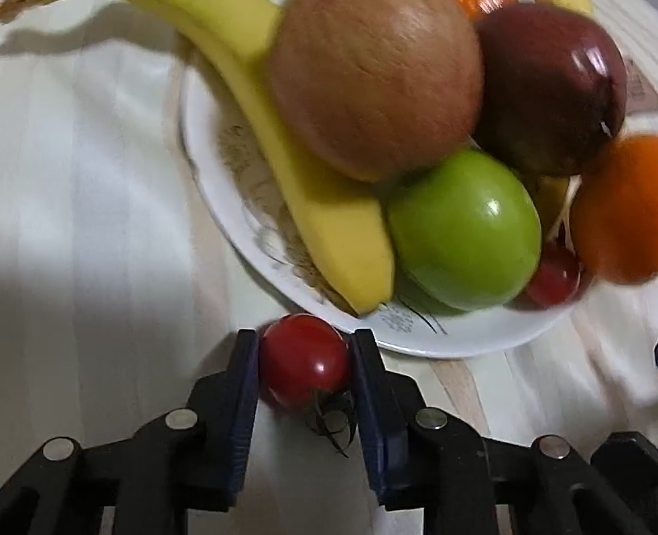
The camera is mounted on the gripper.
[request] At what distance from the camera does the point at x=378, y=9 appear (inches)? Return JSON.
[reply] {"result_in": 3.4}
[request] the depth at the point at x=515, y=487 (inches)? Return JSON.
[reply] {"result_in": 2.7}
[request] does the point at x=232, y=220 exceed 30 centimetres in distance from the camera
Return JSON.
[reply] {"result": false}
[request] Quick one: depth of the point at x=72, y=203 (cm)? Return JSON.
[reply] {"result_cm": 10.6}
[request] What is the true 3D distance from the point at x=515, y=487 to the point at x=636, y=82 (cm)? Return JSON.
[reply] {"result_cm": 26.1}
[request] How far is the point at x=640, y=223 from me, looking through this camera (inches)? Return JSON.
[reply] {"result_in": 4.1}
